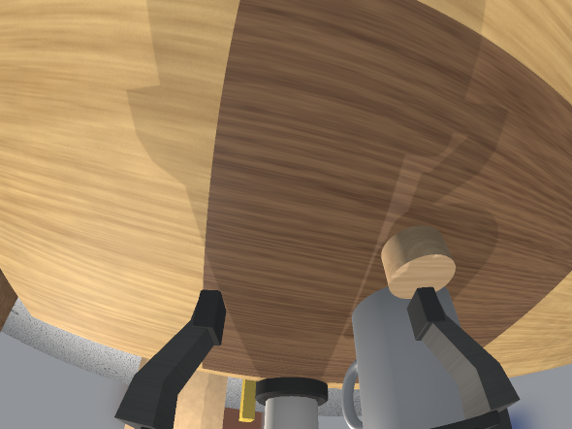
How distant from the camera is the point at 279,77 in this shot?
102mm

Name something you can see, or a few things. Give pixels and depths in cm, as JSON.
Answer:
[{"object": "mug", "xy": [397, 372], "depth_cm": 14.0}, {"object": "cylinder", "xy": [417, 261], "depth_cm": 13.5}]

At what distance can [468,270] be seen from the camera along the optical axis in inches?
6.80

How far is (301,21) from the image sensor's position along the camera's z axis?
0.290 ft

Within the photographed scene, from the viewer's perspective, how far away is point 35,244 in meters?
0.17

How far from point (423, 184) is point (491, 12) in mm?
86

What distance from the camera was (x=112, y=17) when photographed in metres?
0.08

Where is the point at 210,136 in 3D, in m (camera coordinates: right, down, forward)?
(-0.032, -0.033, 0.120)

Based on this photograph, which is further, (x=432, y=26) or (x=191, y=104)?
(x=191, y=104)

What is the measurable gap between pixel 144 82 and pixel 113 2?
0.04m

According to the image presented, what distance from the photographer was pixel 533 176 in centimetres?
12.2

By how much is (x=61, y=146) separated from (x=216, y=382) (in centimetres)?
283.5

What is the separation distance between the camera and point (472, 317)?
0.22 m

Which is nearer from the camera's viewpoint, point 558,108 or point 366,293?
point 558,108

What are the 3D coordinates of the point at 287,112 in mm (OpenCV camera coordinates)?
(0, -40, 111)

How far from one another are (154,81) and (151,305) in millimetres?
172

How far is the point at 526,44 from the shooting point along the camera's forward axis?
8.1 cm

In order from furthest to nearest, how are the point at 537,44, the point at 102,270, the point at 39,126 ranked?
the point at 102,270 → the point at 39,126 → the point at 537,44
